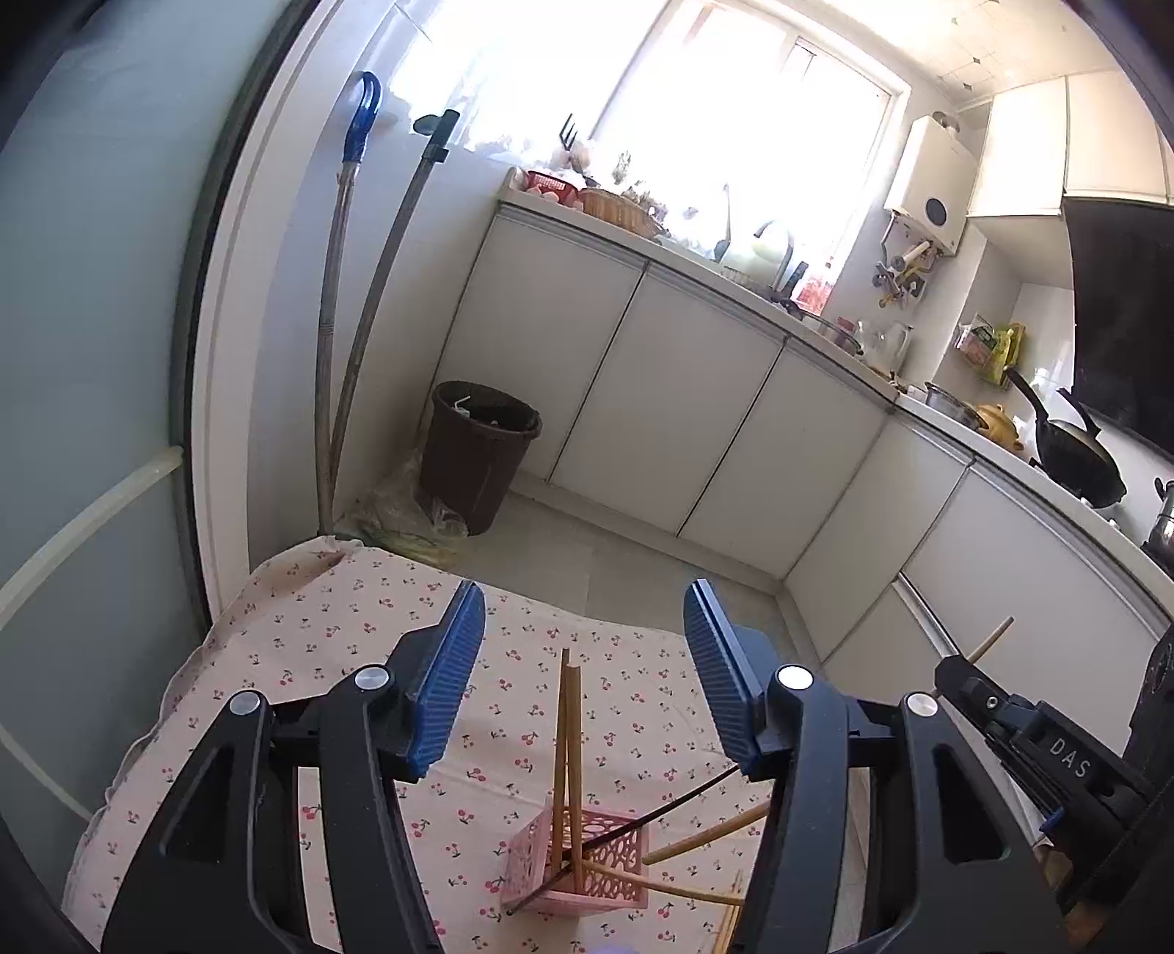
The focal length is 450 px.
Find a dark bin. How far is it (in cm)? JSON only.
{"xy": [475, 455], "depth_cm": 91.9}
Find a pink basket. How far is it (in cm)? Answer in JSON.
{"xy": [532, 846], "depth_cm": 22.3}
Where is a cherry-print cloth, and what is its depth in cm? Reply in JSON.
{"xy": [328, 607], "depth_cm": 40.7}
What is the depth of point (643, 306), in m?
1.036
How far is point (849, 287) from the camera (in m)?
1.420
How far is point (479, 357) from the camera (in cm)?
111.4
